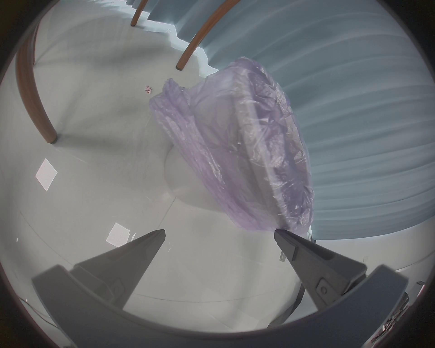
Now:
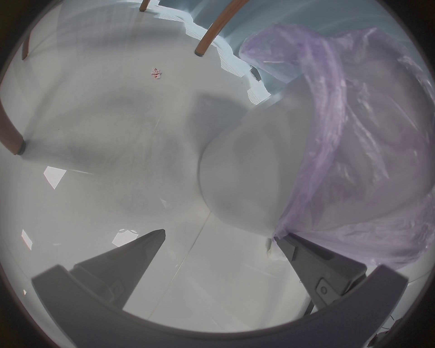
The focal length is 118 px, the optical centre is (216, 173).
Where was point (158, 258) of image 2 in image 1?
[151, 210]
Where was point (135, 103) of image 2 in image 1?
[136, 112]
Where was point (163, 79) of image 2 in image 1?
[153, 94]
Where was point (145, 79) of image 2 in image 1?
[141, 94]
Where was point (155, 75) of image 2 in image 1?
[148, 91]
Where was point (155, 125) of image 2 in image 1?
[150, 126]
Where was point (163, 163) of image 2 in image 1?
[155, 149]
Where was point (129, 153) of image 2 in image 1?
[135, 143]
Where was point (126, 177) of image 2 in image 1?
[133, 157]
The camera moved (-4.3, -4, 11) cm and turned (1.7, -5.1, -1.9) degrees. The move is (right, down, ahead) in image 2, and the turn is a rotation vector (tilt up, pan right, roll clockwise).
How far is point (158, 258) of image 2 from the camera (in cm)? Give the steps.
Match in image 1: (151, 210)
Lens distortion: too large to triangulate
Depth ~ 13.7 cm
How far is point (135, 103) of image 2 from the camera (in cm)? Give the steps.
Match in image 1: (136, 112)
Lens distortion: too large to triangulate
Depth ~ 14.0 cm
